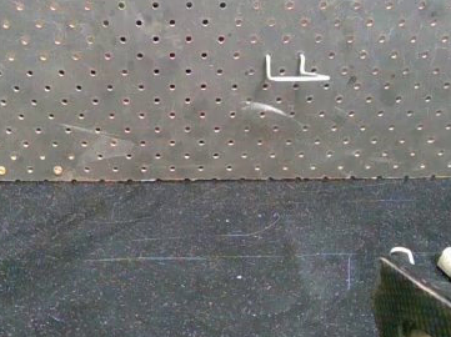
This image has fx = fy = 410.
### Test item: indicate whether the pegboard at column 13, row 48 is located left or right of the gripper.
I'd say left.

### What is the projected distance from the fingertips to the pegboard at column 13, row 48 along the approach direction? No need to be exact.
I'd say 24 centimetres.

